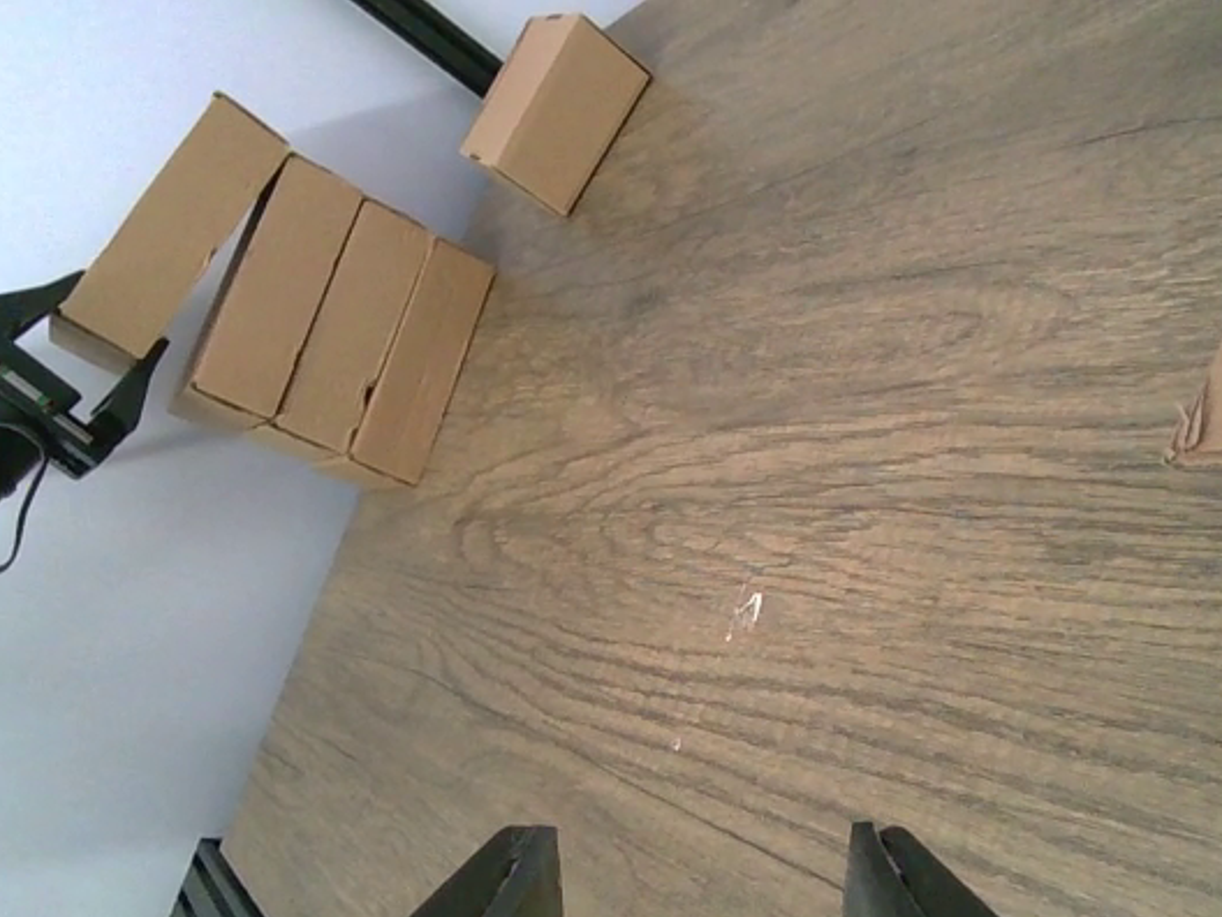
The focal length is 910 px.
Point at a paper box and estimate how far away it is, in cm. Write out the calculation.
Pixel: (246, 355)
Edges: (218, 424), (323, 169)
Size in the image = √((323 - 218)² + (424 - 169)²) = 276 px
Real size ≈ 19.1 cm
Depth = focal length × real size / size in the image = 910 × 19.1 / 276 = 63.0 cm
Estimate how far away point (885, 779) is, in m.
0.28
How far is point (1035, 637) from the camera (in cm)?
26.1
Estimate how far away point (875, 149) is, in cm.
39.9
